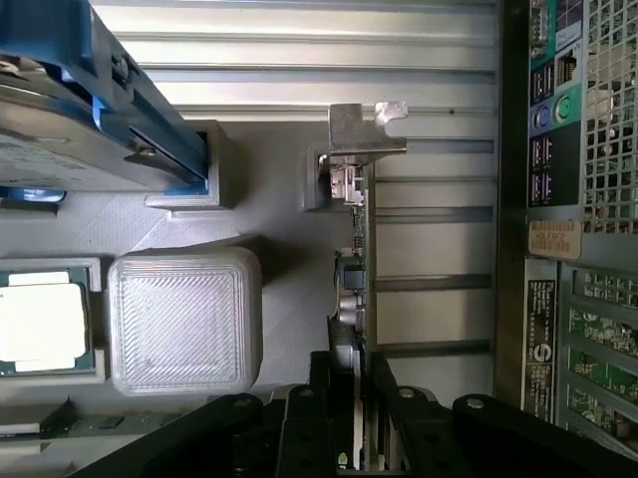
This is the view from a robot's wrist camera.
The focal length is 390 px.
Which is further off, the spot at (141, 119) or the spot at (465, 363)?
My answer is the spot at (465, 363).
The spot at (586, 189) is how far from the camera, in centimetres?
Roughly 16.6 centimetres from the viewpoint.
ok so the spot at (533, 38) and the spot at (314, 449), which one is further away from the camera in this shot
It's the spot at (533, 38).
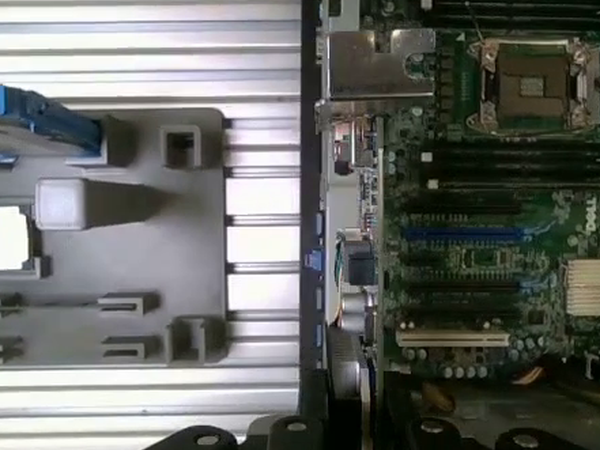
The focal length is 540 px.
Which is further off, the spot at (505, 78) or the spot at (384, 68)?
My answer is the spot at (505, 78).
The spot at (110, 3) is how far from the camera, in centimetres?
Roughly 43.4 centimetres from the viewpoint.
